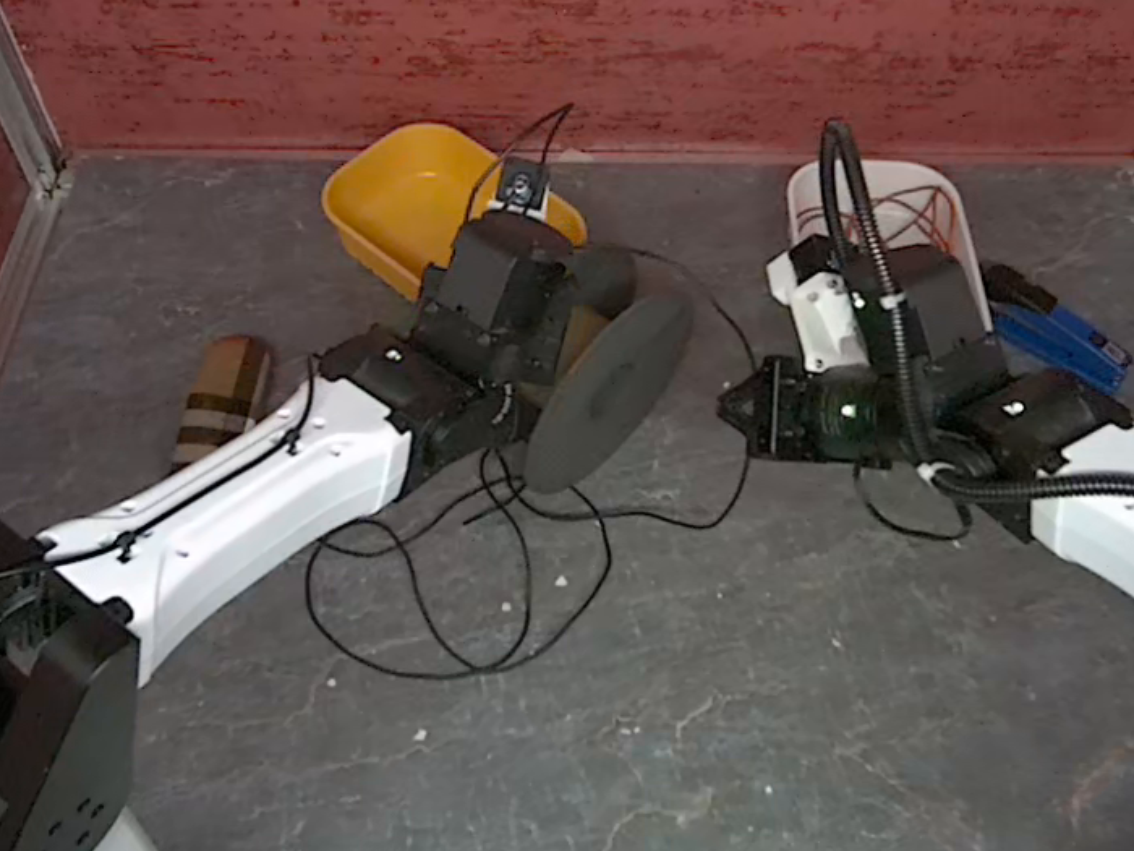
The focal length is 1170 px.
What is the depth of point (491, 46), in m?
1.159
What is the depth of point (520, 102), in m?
1.221
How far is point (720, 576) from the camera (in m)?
0.948
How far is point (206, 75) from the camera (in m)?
1.197
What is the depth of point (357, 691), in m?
0.893
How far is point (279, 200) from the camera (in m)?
1.209
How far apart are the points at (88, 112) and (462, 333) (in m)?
0.748
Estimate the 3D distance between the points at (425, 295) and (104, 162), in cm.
62.8
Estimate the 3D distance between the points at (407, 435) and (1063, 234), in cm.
83.7
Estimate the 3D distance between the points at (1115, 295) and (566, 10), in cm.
59.7
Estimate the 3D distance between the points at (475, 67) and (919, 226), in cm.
47.2
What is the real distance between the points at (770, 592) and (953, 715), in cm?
15.9
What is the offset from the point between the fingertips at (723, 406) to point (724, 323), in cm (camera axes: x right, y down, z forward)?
0.1, -5.9, -0.3
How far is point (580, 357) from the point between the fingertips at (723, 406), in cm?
10.8
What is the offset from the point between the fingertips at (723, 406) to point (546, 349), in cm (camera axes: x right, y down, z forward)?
-12.6, -4.4, -4.6
